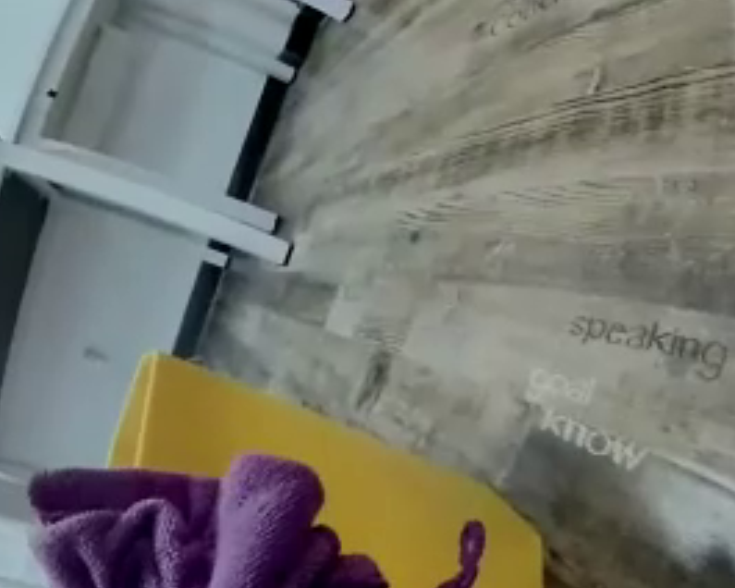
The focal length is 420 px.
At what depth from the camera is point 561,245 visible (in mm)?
385

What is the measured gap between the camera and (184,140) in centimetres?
152.0

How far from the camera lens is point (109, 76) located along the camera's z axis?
52.65 inches

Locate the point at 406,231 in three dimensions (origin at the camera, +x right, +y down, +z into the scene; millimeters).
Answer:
(54, -86, 609)

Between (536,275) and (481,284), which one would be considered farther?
(481,284)

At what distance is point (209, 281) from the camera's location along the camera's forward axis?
159.4cm

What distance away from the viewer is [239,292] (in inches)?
50.44

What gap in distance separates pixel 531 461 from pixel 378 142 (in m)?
0.62

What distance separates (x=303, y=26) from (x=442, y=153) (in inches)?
54.44

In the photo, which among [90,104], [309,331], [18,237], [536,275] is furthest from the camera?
[90,104]

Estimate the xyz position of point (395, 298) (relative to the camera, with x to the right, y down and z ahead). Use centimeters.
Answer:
(3.6, 0.5, 56.6)

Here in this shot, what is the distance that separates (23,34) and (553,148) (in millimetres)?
1795

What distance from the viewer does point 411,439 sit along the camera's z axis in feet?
1.43

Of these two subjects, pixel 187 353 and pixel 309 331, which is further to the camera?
pixel 187 353

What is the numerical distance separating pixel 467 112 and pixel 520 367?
0.37 meters

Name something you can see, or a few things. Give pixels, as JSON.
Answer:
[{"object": "bin", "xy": [389, 511]}]

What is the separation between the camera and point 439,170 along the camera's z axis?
590mm

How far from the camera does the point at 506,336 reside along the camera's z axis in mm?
397
